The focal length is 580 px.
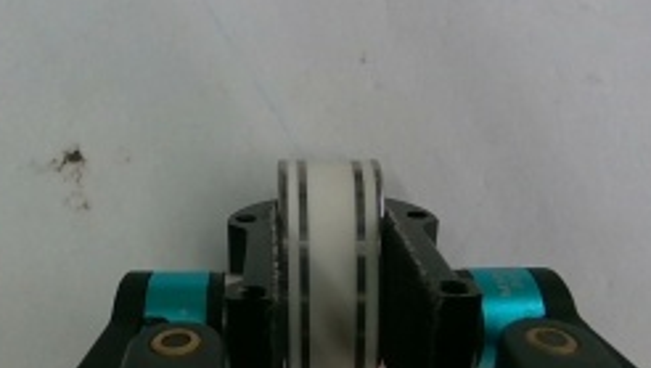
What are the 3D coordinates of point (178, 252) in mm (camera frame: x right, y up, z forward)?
(-29, -14, 111)

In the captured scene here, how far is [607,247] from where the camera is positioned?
0.117 metres

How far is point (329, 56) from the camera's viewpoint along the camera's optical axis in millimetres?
118

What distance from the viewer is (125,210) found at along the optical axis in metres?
0.111

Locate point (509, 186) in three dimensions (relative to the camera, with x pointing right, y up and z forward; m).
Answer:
(0.036, -0.001, 0.117)

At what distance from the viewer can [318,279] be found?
0.080m

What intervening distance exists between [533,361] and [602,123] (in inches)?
2.76

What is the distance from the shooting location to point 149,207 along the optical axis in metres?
0.112

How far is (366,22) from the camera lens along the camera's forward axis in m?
0.119

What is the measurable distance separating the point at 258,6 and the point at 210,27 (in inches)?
0.41

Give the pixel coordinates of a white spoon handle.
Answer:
[329, 348]

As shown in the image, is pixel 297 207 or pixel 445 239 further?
pixel 445 239

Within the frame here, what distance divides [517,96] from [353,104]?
32 mm

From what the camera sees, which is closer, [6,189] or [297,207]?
[297,207]

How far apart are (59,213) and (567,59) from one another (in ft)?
0.347

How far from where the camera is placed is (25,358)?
0.348 feet

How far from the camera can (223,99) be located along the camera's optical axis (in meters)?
0.115
